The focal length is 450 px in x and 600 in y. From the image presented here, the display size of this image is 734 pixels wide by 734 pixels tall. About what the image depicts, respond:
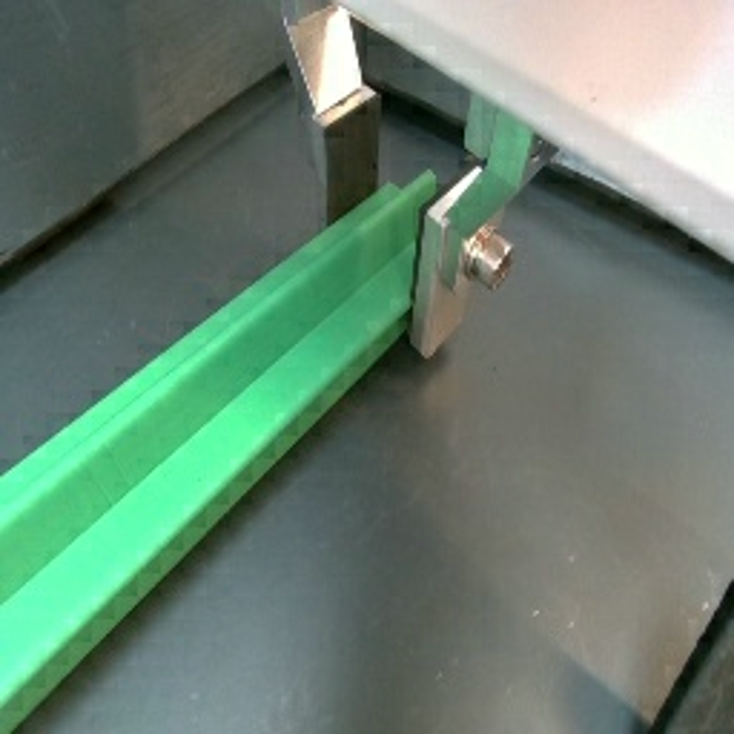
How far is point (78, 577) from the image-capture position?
3.86 inches

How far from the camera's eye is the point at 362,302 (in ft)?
0.45

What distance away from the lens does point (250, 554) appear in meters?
0.11

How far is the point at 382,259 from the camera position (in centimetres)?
14.3

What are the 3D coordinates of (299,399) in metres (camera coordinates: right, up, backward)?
(-0.016, -0.006, -0.120)

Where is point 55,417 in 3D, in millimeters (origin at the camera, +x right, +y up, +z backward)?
(-88, -10, -129)

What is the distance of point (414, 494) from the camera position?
4.84 inches

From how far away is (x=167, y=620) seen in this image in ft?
0.34

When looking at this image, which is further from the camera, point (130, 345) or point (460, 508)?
point (130, 345)

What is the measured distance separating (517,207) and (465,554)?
0.12 metres

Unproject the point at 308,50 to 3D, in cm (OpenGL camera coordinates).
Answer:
(-1.4, 6.9, -12.8)

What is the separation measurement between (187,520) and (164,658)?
2.3 cm

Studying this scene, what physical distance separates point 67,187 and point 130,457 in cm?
10.1

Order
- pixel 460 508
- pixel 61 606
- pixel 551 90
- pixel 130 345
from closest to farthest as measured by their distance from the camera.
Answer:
pixel 551 90 < pixel 61 606 < pixel 460 508 < pixel 130 345

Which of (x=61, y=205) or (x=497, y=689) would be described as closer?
(x=497, y=689)

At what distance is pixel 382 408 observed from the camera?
0.447 ft

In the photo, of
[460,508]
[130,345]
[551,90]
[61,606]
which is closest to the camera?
[551,90]

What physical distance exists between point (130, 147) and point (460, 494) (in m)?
0.16

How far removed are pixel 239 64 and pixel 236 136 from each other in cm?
2.6

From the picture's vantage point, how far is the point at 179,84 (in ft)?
0.62

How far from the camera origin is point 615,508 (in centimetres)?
12.4

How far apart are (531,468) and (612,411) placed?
3.4 cm

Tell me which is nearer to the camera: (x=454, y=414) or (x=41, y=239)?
(x=454, y=414)
